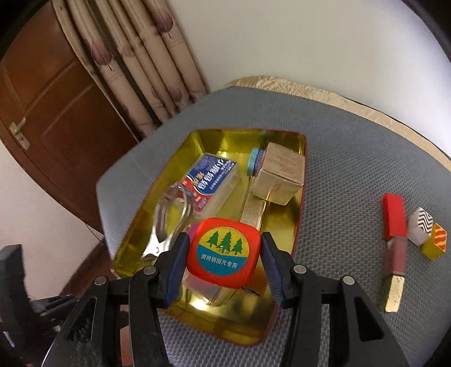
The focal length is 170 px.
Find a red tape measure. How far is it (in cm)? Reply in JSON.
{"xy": [223, 252], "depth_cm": 10.4}
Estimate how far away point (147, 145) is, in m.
0.396
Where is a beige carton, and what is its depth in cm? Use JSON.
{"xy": [279, 176], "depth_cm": 15.5}
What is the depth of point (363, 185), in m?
0.172
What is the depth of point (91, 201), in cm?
65.4
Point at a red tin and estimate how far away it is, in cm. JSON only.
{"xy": [281, 227], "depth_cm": 18.2}
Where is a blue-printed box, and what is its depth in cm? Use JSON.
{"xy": [210, 181], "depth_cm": 20.9}
